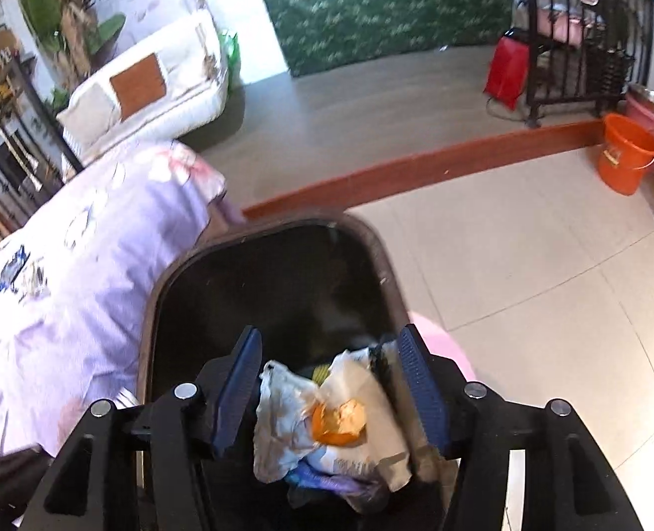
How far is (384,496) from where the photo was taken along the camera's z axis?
0.288 m

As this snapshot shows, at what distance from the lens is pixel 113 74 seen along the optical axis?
130.5 cm

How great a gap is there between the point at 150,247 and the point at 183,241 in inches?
1.75

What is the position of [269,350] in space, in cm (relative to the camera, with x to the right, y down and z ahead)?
(-8.0, 11.8, 40.9)

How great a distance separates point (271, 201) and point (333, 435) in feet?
3.005

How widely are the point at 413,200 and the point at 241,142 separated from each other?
95.2 cm

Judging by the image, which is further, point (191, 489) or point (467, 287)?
point (467, 287)

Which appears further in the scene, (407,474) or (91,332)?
(407,474)

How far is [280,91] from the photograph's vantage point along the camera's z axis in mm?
1832

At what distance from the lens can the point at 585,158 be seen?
0.981 m

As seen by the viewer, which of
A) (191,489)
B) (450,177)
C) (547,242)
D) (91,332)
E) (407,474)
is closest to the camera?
(191,489)

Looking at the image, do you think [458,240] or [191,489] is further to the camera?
[458,240]

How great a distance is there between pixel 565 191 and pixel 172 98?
72.96 inches

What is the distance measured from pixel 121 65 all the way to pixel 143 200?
188.3 centimetres

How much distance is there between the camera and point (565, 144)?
997 millimetres

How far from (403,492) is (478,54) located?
2.400 meters

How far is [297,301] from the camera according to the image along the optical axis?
34.6cm

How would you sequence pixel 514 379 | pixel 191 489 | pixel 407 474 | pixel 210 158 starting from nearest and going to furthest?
pixel 191 489, pixel 407 474, pixel 514 379, pixel 210 158

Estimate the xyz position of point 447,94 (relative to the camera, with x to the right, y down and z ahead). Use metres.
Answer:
(0.601, -0.859, 1.278)

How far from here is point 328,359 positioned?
46.4 centimetres

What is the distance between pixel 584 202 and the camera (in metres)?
0.865

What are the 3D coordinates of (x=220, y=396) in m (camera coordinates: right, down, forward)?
(-0.030, 0.037, 0.078)

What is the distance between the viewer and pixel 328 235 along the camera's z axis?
275mm
